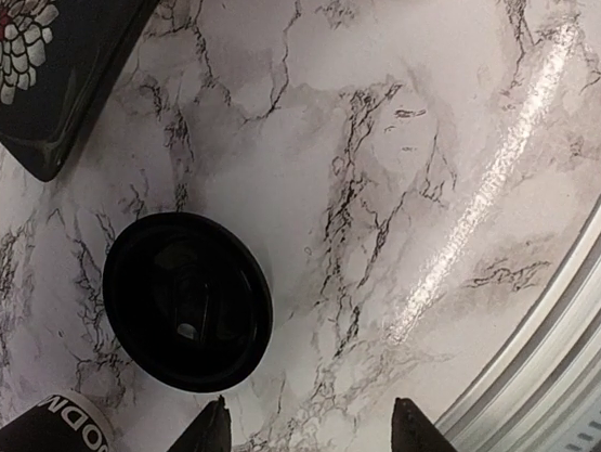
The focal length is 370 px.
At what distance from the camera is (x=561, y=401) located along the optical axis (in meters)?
0.159

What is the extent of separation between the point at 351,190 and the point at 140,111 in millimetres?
111

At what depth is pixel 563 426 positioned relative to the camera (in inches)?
6.38

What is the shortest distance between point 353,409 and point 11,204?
259 millimetres

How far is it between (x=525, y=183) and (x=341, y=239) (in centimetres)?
8.7

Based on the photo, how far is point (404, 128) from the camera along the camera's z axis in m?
0.144

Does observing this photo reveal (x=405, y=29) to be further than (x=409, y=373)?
No

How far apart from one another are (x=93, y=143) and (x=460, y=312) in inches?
8.18

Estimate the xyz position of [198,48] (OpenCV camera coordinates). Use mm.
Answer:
(-48, -83, 152)

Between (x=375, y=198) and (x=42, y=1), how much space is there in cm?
22.3

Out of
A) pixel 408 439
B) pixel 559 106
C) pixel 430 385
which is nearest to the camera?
pixel 408 439

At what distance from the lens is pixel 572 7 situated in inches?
4.46

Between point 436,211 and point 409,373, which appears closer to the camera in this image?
point 436,211

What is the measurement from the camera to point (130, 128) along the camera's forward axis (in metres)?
0.169

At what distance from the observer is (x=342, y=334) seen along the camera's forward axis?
6.76 inches

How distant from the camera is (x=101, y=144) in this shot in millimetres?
174

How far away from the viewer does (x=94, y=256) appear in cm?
19.2

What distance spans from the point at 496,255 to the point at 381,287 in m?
0.055

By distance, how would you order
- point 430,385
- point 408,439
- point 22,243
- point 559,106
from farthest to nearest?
1. point 22,243
2. point 430,385
3. point 559,106
4. point 408,439

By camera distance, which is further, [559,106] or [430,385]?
[430,385]

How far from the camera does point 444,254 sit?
0.502 ft

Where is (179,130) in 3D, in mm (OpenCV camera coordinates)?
(-58, -45, 164)

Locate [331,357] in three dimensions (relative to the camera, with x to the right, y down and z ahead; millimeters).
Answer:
(16, 66, 176)
